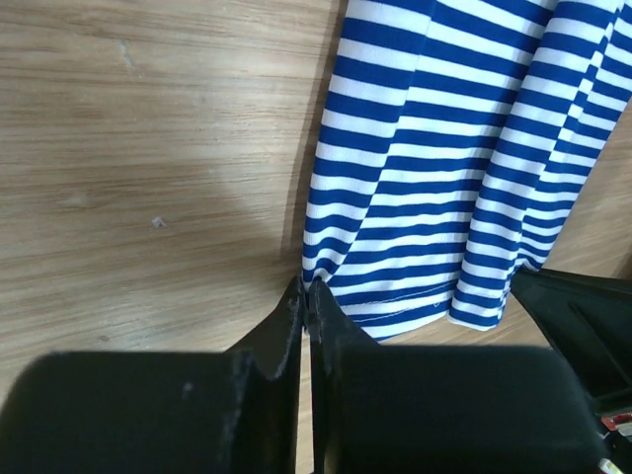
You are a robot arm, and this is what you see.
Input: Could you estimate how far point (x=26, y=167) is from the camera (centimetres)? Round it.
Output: approx. 9 cm
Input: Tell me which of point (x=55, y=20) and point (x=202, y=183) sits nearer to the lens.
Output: point (x=55, y=20)
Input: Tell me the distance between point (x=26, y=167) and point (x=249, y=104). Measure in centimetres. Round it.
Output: approx. 6 cm
